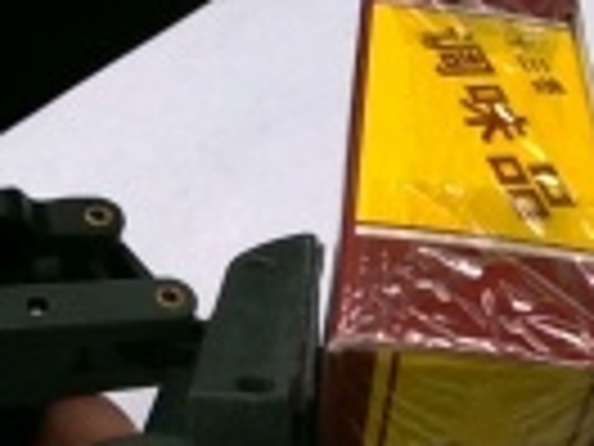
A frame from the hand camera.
Q: Need depth of the surface at (407, 349) from the camera. Answer in millimeters.
A: About 71 mm
Q: whats closer to the camera the surface at (560, 204) or the surface at (254, 24)
A: The surface at (560, 204)
Q: camera to the surface at (587, 308) distance pls
Answer in millimeters.
A: About 75 mm
Q: Along the viewing direction, how far away is the surface at (506, 286)? Answer in millimeters.
A: About 76 mm
